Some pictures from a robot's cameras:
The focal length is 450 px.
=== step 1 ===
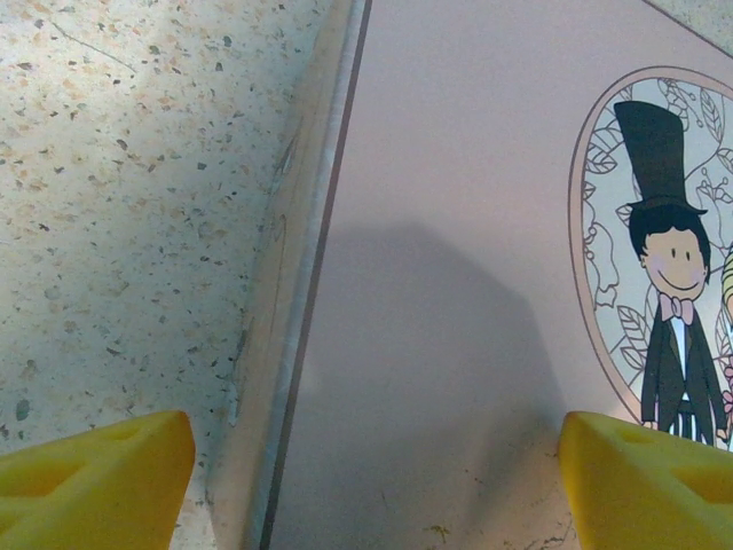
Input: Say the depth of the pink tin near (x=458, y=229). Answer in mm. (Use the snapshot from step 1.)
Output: 97 mm
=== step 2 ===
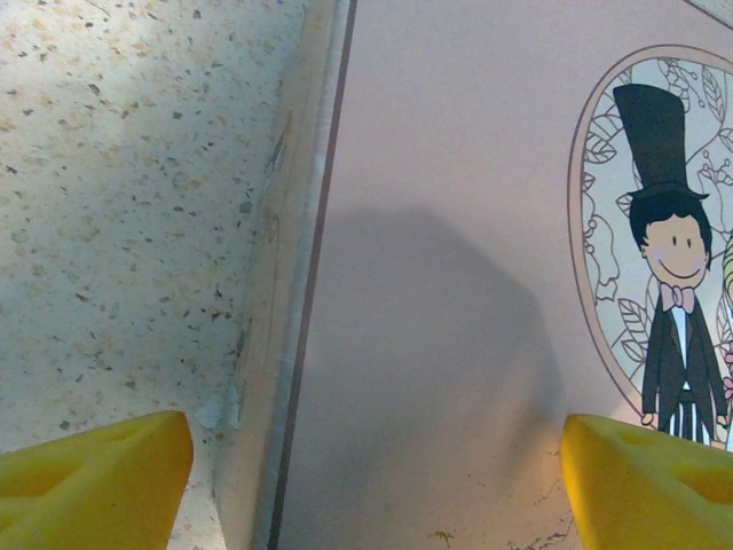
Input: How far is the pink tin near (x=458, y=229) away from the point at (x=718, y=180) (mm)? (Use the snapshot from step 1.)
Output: 93 mm
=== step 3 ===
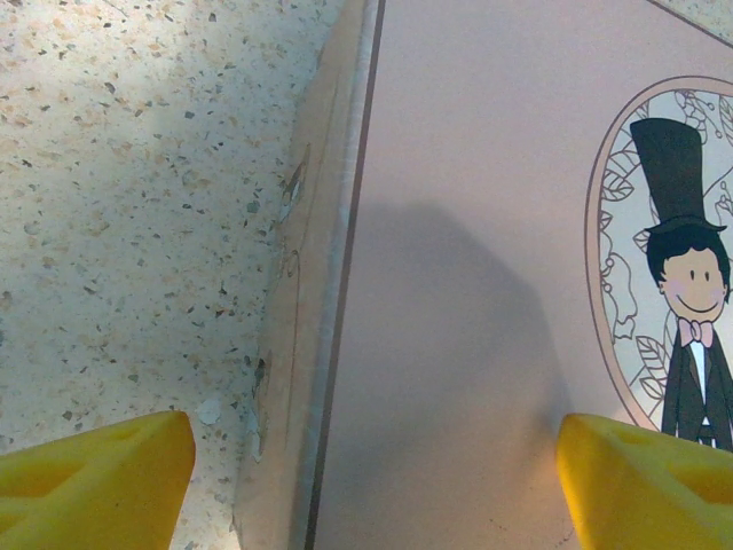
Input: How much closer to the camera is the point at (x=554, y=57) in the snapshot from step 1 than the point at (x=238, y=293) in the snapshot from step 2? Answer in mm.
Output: 38 mm
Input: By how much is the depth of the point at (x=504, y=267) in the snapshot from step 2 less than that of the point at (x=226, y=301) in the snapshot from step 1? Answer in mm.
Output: 52 mm
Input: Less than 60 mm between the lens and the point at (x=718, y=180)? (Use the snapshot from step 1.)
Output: No
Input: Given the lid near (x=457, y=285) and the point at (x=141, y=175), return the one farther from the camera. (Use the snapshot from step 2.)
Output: The point at (x=141, y=175)
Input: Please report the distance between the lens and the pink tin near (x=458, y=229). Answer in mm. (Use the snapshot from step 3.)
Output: 94 mm
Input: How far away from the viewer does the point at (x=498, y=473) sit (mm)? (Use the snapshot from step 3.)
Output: 91 mm
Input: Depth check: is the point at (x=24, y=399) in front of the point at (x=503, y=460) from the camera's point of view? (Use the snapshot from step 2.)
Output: No
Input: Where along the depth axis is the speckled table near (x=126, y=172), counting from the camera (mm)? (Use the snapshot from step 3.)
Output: 147 mm
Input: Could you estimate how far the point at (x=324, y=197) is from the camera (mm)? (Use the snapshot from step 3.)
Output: 96 mm
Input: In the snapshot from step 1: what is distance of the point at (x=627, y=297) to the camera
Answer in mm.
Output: 112 mm
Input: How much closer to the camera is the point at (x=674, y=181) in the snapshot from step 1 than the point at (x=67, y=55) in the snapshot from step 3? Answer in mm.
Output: 21 mm
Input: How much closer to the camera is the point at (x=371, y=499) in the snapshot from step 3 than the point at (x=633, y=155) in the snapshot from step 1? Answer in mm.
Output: 40 mm
